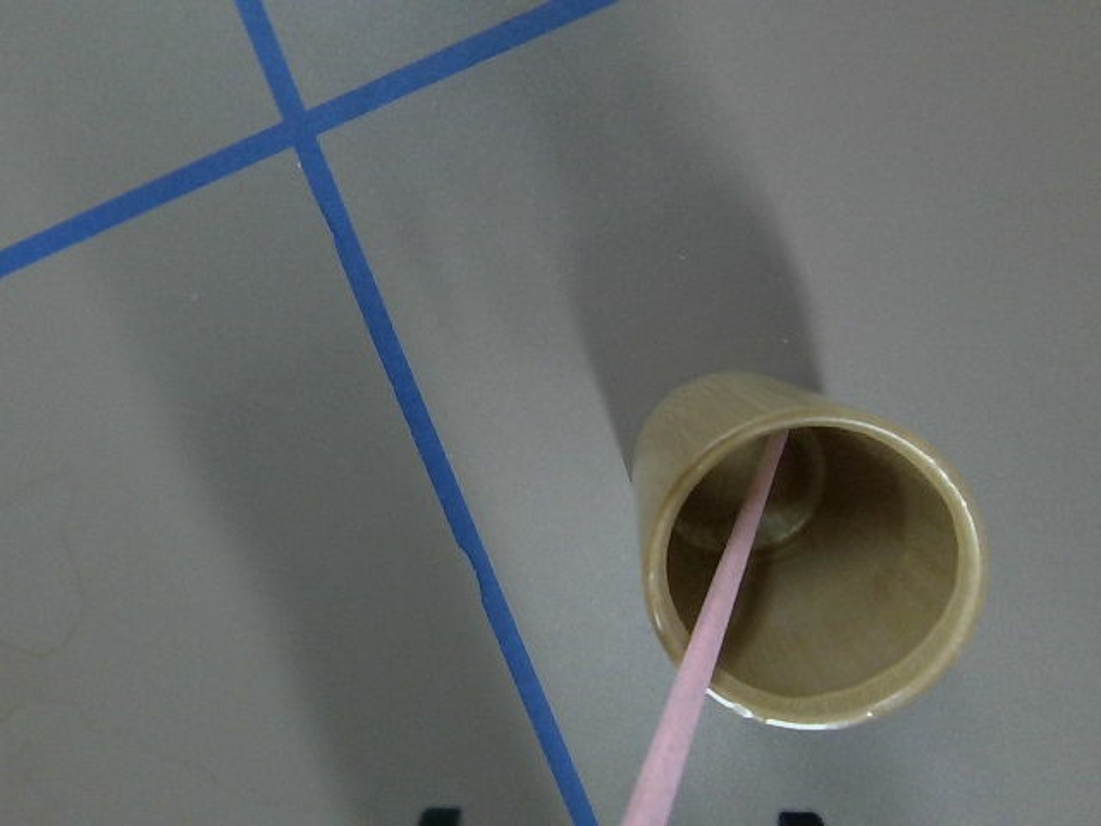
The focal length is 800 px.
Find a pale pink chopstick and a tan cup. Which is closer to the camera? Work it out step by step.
Pale pink chopstick: pixel (659, 778), depth ≈ 16.0 cm
Tan cup: pixel (866, 575), depth ≈ 24.3 cm
Depths: 16.0 < 24.3
Closer: pale pink chopstick
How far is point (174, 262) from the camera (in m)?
0.326
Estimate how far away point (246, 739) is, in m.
0.354
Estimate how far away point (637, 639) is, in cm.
33.4
